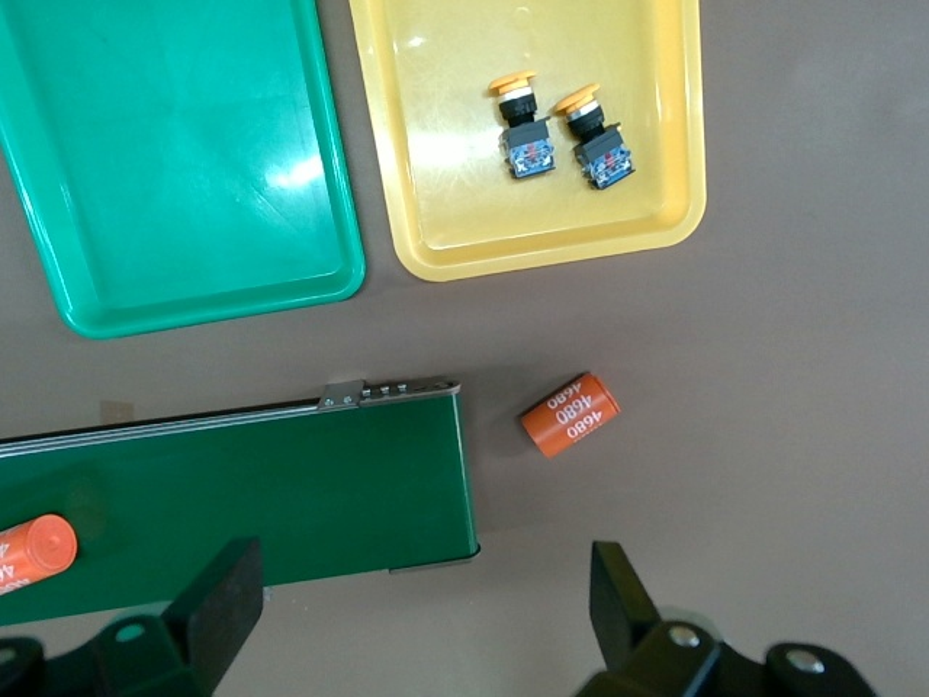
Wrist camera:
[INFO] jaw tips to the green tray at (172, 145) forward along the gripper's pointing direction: 31.3 centimeters.
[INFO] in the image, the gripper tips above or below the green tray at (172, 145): Below.
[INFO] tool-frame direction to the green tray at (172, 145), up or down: Up.
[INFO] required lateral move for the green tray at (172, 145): Left.
